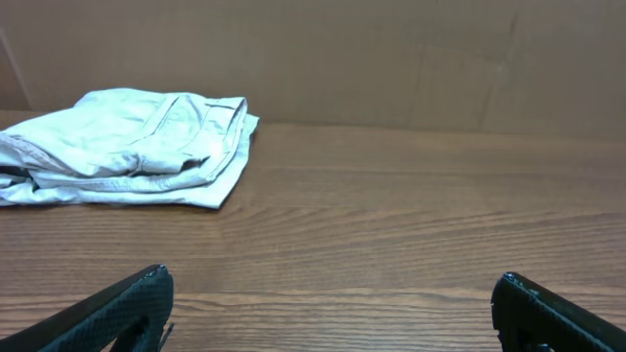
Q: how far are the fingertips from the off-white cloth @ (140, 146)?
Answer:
15.9 inches
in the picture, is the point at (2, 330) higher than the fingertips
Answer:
no
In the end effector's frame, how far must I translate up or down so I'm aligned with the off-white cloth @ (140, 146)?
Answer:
down 3.6 inches
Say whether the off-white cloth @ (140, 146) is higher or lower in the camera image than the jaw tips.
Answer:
higher
